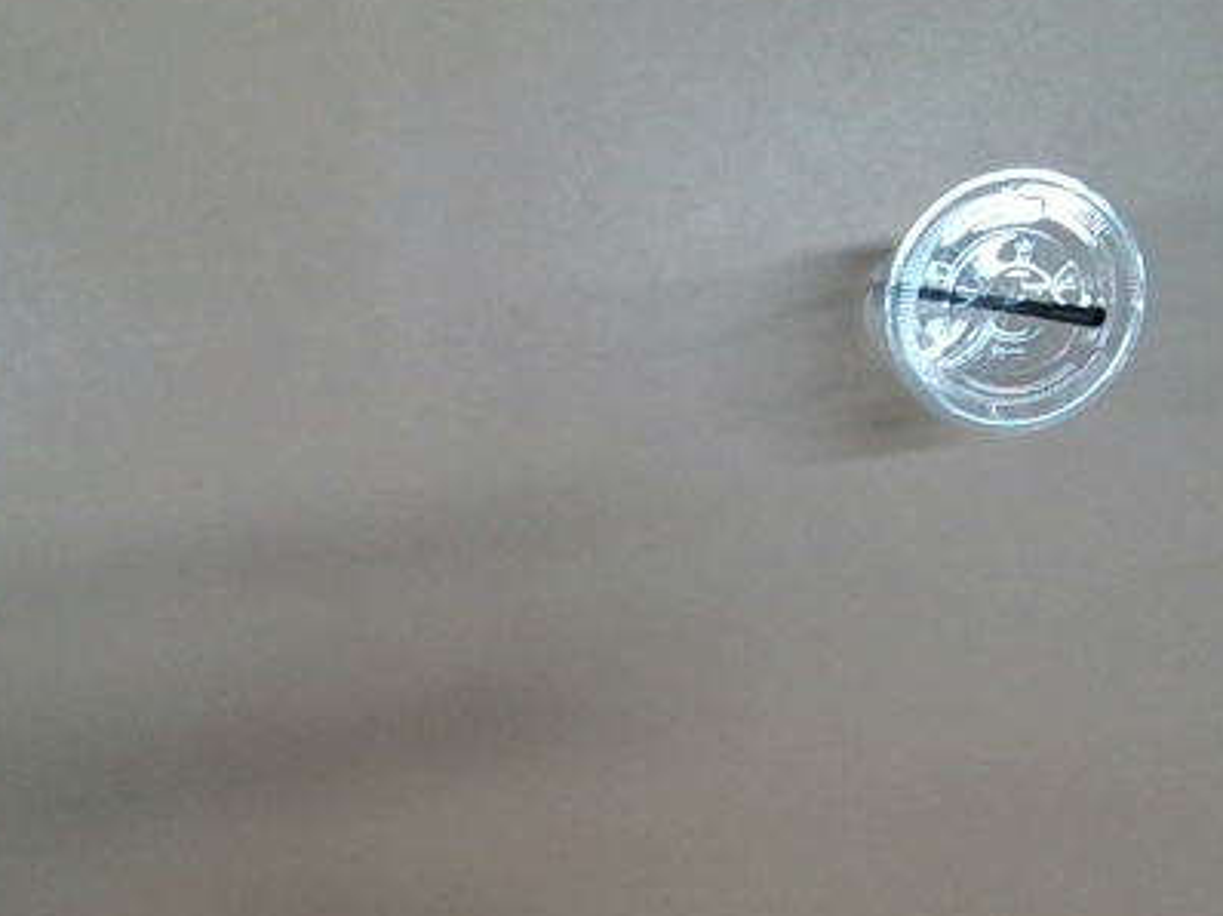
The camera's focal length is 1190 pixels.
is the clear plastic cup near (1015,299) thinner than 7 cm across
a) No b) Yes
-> a)
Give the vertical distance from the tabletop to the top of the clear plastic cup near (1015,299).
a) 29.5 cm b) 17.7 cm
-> b)
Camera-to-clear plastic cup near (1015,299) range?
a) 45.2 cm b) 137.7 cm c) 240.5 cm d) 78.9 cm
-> a)
